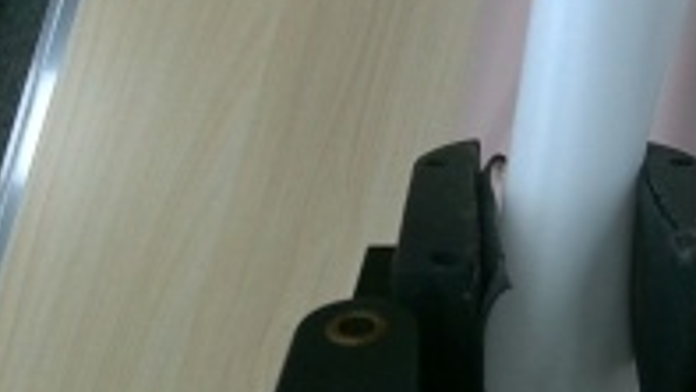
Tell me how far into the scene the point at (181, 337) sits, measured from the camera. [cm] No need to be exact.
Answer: 39 cm
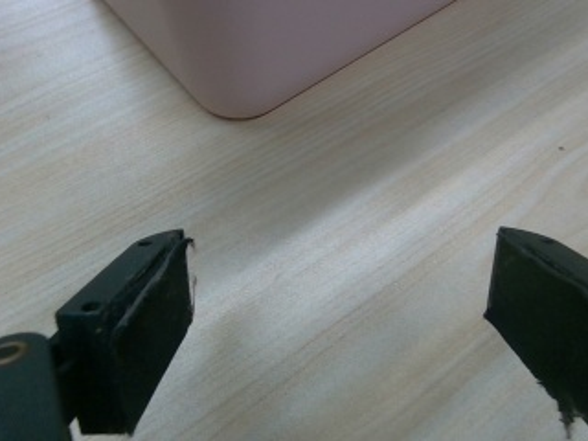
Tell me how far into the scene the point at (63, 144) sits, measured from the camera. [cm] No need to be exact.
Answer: 15 cm
